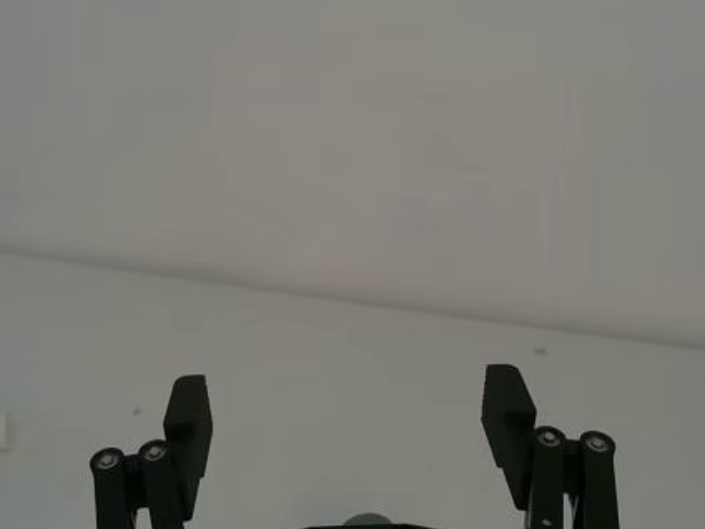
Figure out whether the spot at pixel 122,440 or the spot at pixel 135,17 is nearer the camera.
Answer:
the spot at pixel 122,440
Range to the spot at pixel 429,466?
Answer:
about 352 mm
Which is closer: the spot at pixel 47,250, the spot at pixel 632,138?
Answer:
the spot at pixel 632,138
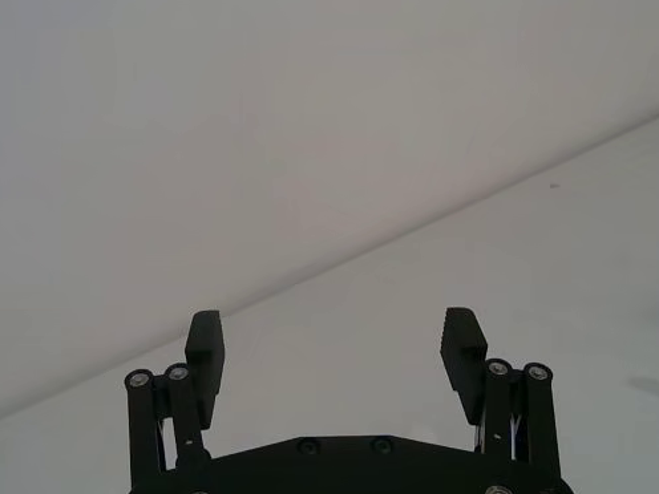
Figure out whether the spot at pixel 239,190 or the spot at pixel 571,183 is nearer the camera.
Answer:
the spot at pixel 239,190
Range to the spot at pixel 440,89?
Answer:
about 474 mm
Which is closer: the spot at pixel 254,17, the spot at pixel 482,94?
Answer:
the spot at pixel 254,17
